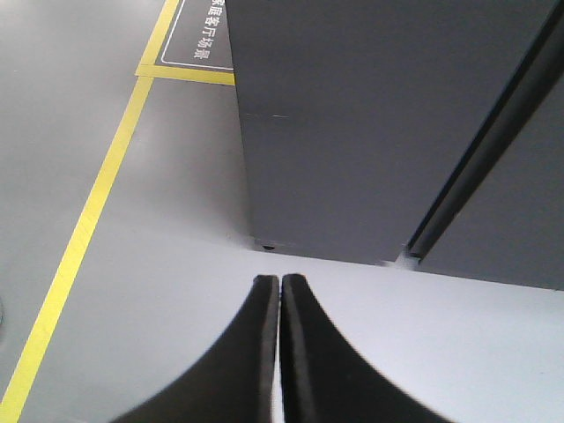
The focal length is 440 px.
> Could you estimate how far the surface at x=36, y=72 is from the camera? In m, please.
Roughly 1.504 metres.
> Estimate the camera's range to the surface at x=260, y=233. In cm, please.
105.4 centimetres.
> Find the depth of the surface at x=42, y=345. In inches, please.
Close to 41.7 inches.
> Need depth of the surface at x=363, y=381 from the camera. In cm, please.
Depth: 7.0 centimetres.
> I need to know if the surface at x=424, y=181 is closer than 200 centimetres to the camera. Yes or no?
yes
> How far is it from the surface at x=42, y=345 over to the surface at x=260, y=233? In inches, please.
About 23.3 inches, straight-line.
